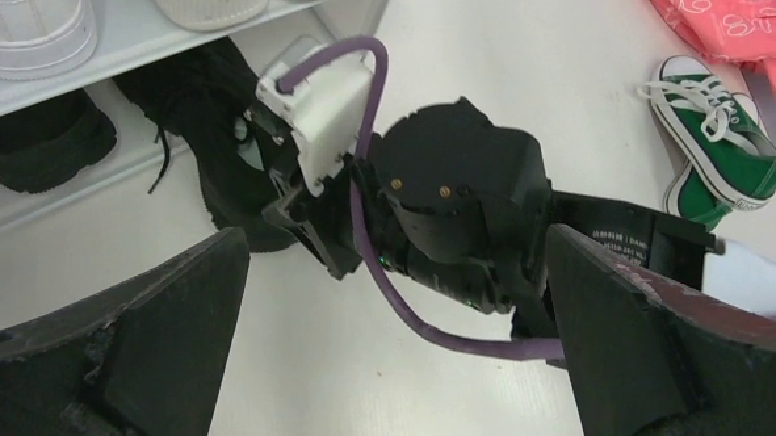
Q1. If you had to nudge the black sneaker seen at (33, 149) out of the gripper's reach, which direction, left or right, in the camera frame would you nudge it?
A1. left

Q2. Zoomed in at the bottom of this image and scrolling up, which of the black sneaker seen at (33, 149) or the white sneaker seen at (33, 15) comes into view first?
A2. the black sneaker

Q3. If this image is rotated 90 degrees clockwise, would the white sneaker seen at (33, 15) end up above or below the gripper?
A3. above

